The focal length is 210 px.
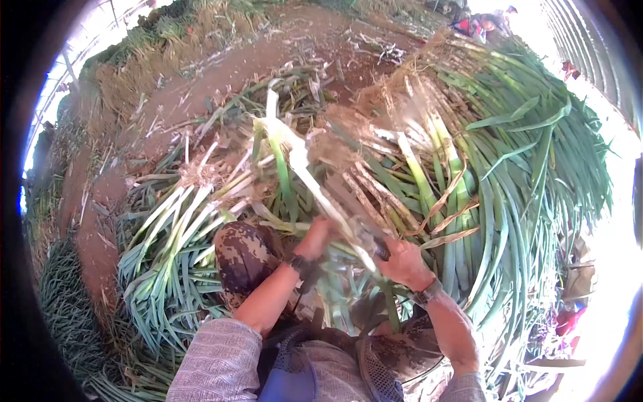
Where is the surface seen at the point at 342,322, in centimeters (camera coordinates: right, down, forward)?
(2.8, 49.4, 76.4)

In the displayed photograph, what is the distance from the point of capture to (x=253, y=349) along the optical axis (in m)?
0.236

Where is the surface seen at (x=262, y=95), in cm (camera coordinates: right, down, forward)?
(-45.8, -68.4, 110.2)

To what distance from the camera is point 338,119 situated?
25.51 inches

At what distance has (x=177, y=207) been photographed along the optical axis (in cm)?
63.4

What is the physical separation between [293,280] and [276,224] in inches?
18.66

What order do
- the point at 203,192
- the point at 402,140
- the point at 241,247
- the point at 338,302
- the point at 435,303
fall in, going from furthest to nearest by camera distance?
the point at 338,302 → the point at 203,192 → the point at 402,140 → the point at 241,247 → the point at 435,303

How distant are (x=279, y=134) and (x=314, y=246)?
271mm

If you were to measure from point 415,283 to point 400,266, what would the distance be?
0.163 ft

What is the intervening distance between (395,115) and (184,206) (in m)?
0.813

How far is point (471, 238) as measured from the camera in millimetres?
436

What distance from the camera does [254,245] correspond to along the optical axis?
411 millimetres

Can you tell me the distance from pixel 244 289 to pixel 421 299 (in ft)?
1.213

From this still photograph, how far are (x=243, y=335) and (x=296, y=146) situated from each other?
40.5cm

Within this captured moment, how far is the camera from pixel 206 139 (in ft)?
3.264

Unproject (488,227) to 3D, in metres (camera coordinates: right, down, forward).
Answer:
(0.365, 0.055, 0.391)

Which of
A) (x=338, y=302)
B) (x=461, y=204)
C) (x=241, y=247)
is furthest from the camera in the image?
(x=338, y=302)

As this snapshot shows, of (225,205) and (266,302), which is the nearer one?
(266,302)

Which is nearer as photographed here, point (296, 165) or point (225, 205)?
point (296, 165)

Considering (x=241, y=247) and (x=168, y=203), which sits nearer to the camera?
(x=241, y=247)

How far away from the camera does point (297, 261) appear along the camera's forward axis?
43.7 centimetres

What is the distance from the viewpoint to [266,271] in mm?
438

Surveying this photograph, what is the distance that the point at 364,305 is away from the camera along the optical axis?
0.800m
